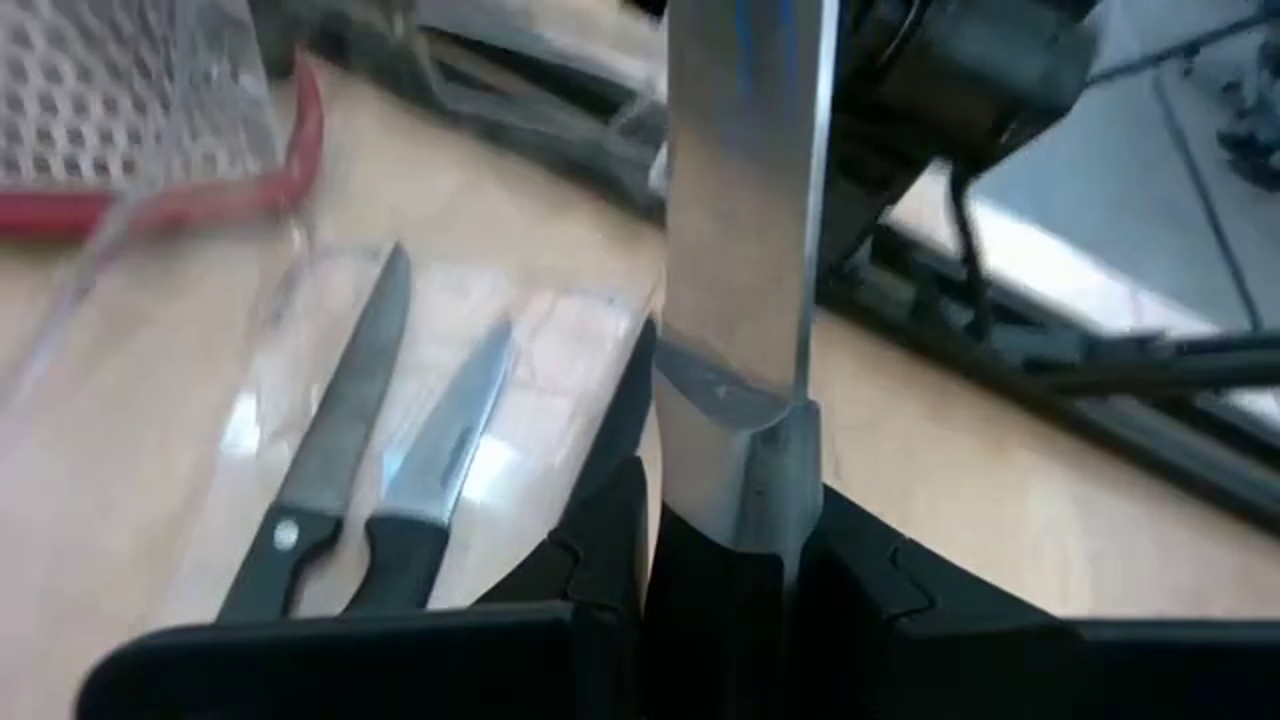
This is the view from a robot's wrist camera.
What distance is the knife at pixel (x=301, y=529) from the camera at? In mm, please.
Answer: approximately 181 mm
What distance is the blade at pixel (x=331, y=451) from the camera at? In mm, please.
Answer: approximately 200 mm
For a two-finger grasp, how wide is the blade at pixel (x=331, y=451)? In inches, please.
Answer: approximately 0.7 in
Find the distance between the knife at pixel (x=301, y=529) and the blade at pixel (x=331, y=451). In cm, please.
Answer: approximately 2.7 cm
